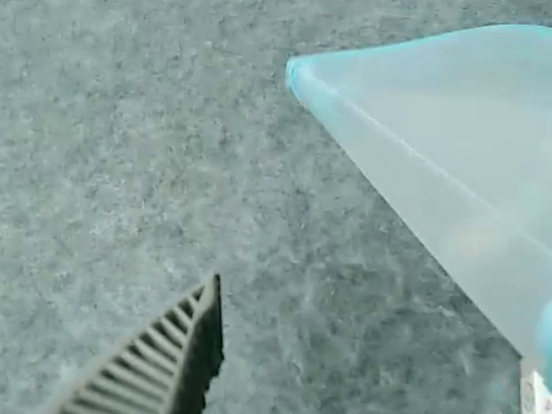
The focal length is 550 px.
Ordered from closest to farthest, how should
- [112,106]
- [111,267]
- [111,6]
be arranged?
[111,267] → [112,106] → [111,6]

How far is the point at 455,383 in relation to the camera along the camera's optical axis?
214 millimetres

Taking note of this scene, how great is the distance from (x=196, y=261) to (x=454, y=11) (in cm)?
19.4

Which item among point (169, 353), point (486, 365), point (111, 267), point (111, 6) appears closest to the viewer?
point (169, 353)

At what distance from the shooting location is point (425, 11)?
0.998ft

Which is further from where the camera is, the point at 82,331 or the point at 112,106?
the point at 112,106

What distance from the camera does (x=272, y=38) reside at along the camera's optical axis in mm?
307

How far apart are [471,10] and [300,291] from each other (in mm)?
184

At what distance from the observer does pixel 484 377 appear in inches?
8.41

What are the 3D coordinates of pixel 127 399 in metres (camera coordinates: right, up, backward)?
(-0.023, -0.030, -0.088)

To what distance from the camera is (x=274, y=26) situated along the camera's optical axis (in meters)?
0.311

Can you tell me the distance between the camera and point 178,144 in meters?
0.279

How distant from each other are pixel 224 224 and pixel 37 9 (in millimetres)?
194

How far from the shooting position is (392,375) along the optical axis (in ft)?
0.713

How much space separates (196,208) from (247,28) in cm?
11.6

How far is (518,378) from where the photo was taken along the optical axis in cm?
21.2

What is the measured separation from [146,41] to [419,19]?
6.02 inches

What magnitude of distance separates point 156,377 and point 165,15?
274 millimetres

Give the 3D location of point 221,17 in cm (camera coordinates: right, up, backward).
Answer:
(-3.1, 10.9, -31.8)

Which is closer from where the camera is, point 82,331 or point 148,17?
point 82,331

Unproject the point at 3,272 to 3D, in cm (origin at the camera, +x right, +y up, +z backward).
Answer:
(-12.4, -3.0, -25.5)

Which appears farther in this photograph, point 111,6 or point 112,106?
point 111,6

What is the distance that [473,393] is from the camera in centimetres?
21.1
